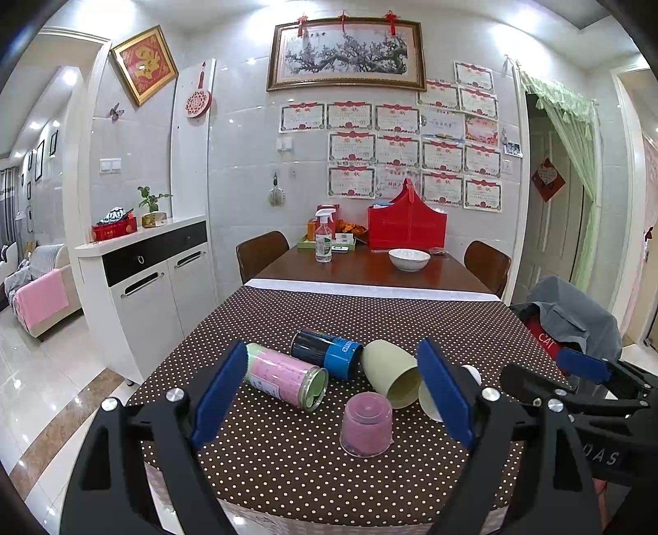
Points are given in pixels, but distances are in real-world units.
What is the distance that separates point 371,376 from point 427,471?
16.6 cm

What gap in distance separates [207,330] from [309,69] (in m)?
1.560

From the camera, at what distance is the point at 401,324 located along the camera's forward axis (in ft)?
1.864

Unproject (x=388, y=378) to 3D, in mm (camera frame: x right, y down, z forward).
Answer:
(79, 142, 321)

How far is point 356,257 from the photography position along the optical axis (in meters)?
1.118

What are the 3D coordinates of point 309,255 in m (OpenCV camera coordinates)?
(-0.095, -0.088, 1.142)

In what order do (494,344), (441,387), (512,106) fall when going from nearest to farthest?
(441,387)
(494,344)
(512,106)

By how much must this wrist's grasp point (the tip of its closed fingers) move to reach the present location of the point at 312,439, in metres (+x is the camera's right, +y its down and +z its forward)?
(-0.023, 0.183, 0.153)

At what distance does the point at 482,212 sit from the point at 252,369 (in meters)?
1.552

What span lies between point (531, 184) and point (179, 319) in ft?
10.470

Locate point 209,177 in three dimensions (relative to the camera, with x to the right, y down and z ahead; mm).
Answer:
(-831, -667, 1499)

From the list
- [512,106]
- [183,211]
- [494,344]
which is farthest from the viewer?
[183,211]

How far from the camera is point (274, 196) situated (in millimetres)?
1491

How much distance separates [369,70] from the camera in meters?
1.142

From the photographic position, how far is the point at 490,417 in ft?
0.194

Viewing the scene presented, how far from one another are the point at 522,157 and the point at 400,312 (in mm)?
1485

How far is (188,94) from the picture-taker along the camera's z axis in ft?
4.146

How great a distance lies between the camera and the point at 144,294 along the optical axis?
3.375 ft

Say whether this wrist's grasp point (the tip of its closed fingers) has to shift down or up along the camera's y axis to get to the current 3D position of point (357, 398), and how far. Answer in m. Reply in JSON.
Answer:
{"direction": "down", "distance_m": 0.115}

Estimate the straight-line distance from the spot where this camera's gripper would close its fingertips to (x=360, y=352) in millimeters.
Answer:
289

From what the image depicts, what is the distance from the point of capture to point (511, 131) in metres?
1.117

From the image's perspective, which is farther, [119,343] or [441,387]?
[119,343]

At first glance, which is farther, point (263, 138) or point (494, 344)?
point (263, 138)

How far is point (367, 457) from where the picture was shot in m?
0.257

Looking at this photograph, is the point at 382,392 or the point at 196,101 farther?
the point at 196,101

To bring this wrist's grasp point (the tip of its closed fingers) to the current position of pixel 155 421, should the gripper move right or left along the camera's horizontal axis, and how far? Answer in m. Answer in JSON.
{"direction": "left", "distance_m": 0.055}

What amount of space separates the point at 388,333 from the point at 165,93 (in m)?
2.059
